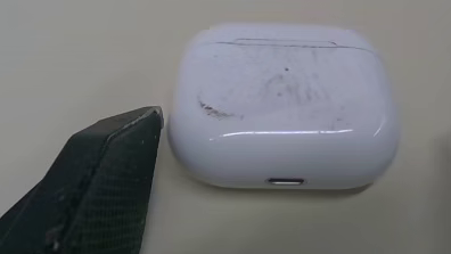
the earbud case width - 0.048 metres
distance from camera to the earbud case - 0.095 metres
